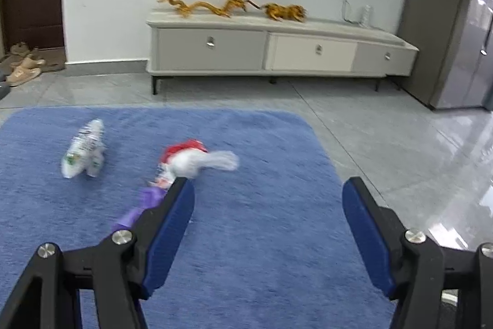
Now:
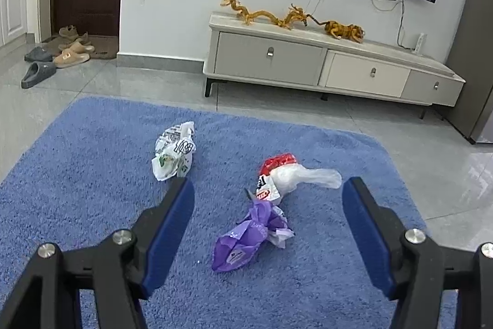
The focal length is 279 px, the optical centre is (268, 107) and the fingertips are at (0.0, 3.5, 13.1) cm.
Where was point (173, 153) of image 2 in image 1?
[79, 151]
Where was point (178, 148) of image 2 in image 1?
[83, 146]
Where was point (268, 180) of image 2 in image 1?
[168, 168]
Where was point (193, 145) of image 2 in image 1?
[99, 142]
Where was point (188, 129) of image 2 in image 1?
[96, 126]
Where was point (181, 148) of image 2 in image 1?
[86, 145]
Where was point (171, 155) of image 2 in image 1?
[78, 153]
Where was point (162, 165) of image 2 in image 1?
[71, 164]
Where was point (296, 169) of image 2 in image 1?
[194, 154]
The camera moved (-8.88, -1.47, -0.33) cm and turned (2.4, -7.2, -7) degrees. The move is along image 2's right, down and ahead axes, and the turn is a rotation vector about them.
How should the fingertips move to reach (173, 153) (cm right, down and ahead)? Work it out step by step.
Same point in image 1: (79, 151)
Lens distortion: too large to triangulate
Estimated depth ≈ 31.2 cm
Right of the camera ≈ -11.3 cm
Down from the camera ≈ 5.4 cm
Offset = (right, down, depth) − fingertips = (-11.3, 5.4, 31.2) − (0.0, 3.5, 13.1) = (-11.3, 1.9, 18.1) cm
Between the fingers? no
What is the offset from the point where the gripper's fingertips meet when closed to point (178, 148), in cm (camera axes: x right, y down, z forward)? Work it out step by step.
Same point in image 1: (83, 146)
Lens distortion: too large to triangulate
Estimated depth ≈ 31.7 cm
Right of the camera ≈ -10.8 cm
Down from the camera ≈ 4.9 cm
Offset = (right, down, depth) − fingertips = (-10.8, 4.9, 31.7) − (0.0, 3.5, 13.1) = (-10.8, 1.4, 18.6) cm
Between the fingers? no
